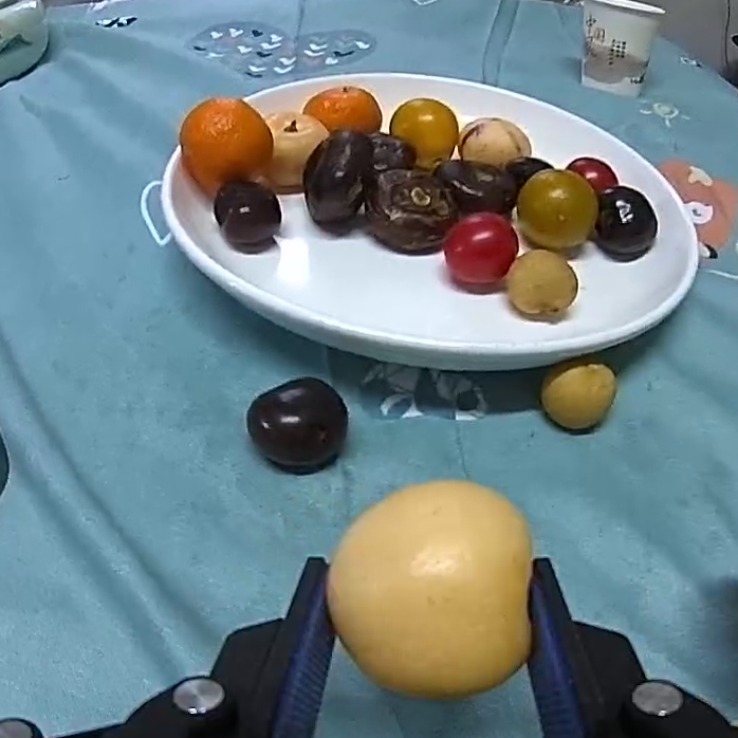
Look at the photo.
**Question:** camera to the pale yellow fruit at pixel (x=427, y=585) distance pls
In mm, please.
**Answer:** 99 millimeters

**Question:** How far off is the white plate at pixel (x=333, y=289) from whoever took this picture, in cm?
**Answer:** 26.7 centimeters

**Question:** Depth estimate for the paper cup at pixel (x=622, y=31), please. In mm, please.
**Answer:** 447 millimeters

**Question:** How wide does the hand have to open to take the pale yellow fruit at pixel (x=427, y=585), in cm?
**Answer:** 3.3 centimeters

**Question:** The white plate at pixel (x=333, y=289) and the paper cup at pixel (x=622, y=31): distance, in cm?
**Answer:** 37.1 centimeters

